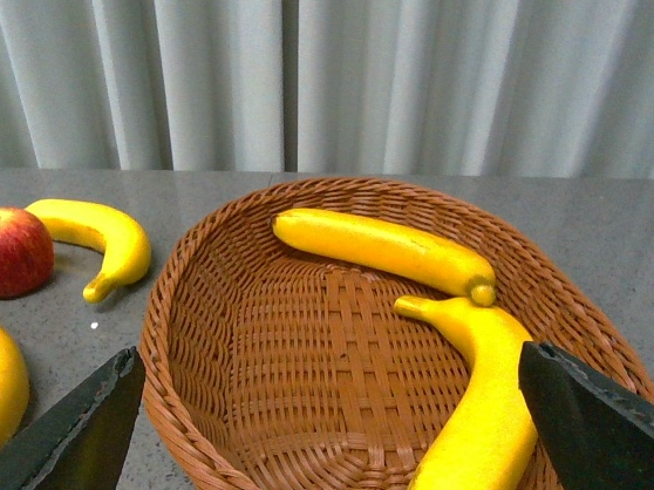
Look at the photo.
The breadth of the straight banana seen at (x=383, y=250) is about 0.039m.
Of the two, the straight banana seen at (x=383, y=250) and the curved banana seen at (x=479, y=423), the farther is the straight banana.
The longest side of the straight banana seen at (x=383, y=250) is approximately 0.178m.
Straight-line distance, the curved banana seen at (x=479, y=423) to the straight banana seen at (x=383, y=250): 0.175m.
